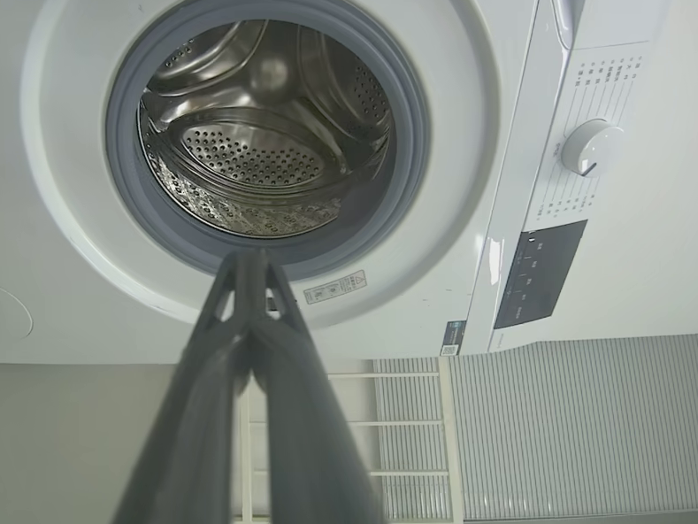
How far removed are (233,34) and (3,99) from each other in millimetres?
239

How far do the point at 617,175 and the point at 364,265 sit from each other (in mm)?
302

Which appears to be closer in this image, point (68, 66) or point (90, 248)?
point (68, 66)

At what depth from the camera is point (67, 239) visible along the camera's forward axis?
467 millimetres

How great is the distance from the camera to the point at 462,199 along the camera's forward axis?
507 millimetres

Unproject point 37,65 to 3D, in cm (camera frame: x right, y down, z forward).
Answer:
(-29.9, -19.0, 35.9)

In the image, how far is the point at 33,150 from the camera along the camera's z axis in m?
0.401

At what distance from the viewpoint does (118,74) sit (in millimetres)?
385

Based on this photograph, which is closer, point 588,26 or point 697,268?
point 588,26

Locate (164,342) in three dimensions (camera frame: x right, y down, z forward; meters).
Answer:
(-0.257, 0.114, 0.582)

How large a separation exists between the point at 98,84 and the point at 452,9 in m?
0.344

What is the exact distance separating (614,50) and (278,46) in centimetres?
31.6

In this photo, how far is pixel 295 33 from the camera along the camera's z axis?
1.315 ft

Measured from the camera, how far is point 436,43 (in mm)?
409

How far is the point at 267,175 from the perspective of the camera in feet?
1.620

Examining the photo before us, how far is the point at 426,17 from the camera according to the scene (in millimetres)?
395

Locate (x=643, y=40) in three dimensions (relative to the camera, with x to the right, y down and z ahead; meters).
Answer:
(0.275, -0.209, 0.437)

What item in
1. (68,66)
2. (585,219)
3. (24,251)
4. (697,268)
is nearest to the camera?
(68,66)

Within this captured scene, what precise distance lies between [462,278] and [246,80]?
344mm

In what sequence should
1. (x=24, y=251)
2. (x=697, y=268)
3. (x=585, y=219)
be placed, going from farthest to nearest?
(x=697, y=268) > (x=585, y=219) > (x=24, y=251)

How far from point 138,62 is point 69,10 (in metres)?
0.074

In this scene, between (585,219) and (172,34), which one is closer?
(172,34)

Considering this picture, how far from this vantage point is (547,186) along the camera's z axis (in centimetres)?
51.1
